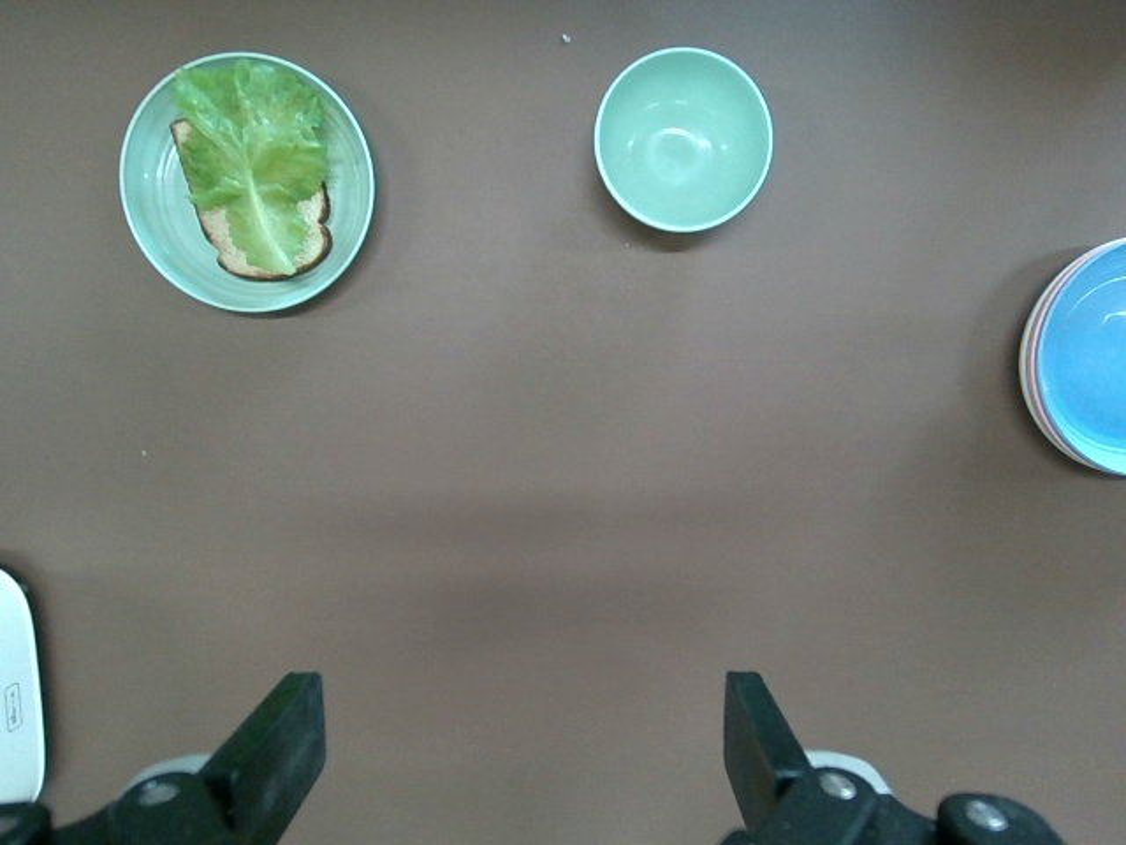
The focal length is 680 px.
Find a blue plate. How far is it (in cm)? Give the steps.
Pixel: (1081, 361)
Opposite edges: (1081, 270), (1081, 455)
Size in pixels = 455 - 270 = 185 px
True size ~ 15.1 cm
Distance from the camera = focal length * true size / size in pixels = 680 * 15.1 / 185 = 55.5 cm
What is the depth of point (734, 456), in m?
0.58
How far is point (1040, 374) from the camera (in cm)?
54.9
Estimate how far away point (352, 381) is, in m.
0.57
